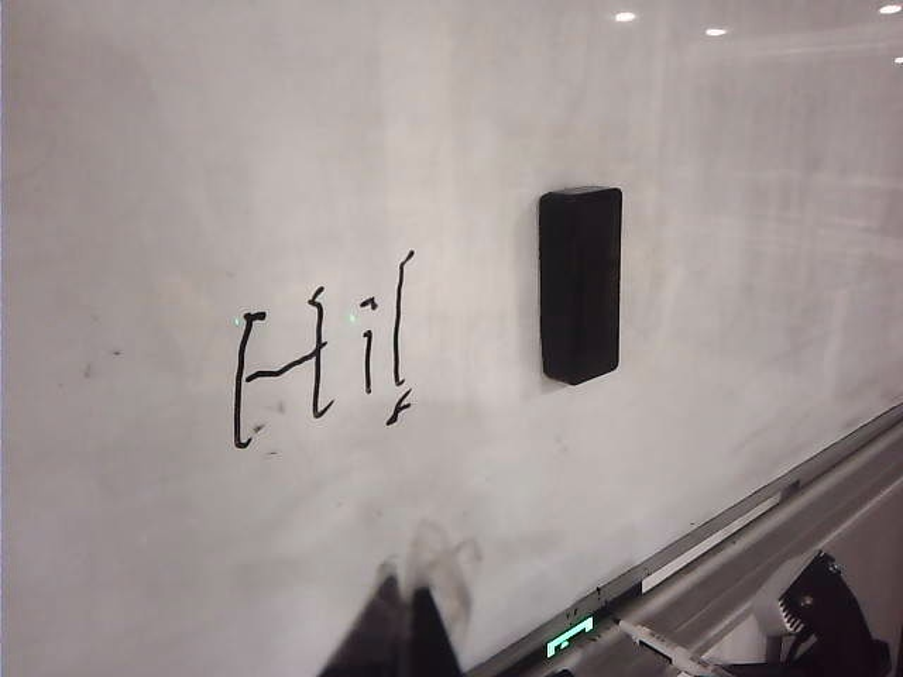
claw alignment to the whiteboard at (171, 169) ... 0.114 meters to the left; 0.011 meters up
sideways move to the black eraser at (579, 282) ... 0.079 meters to the right
